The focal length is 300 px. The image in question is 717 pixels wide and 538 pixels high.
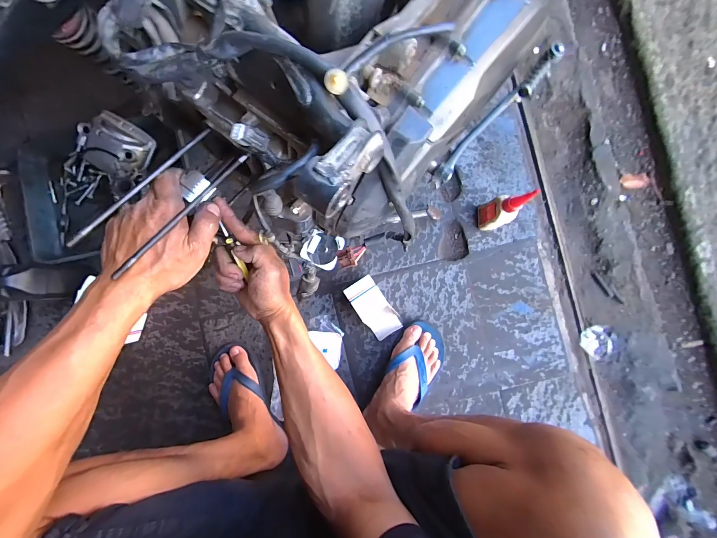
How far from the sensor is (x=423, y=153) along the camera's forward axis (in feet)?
1.04

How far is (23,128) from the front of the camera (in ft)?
2.25

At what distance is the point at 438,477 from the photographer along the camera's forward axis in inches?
11.84

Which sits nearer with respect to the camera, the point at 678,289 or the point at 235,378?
the point at 235,378

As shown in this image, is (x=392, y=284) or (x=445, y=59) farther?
(x=392, y=284)

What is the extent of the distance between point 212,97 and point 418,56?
214 millimetres

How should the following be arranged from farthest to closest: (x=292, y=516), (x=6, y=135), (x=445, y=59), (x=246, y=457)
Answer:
(x=6, y=135), (x=246, y=457), (x=292, y=516), (x=445, y=59)

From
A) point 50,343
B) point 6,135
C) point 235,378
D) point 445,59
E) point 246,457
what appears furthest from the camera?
point 6,135

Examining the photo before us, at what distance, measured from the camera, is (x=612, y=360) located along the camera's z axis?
663 mm

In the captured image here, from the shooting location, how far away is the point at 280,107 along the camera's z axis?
27.1cm

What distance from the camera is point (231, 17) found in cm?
23.8

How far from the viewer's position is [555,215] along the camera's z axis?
2.227 feet

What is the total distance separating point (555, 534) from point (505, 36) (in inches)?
18.00

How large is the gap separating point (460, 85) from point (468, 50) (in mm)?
41

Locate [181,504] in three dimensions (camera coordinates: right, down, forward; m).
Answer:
(-0.220, 0.291, 0.374)

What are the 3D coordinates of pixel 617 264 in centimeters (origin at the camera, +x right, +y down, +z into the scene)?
(56.9, -1.0, 66.6)

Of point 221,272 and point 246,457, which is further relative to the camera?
point 246,457

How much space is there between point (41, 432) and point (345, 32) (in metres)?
0.46

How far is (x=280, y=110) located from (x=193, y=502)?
18.69 inches

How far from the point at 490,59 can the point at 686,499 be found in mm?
1016

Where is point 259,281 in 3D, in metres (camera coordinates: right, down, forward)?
(-0.116, 0.015, 0.357)

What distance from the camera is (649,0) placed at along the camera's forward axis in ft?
2.25

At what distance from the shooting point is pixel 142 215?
11.76 inches
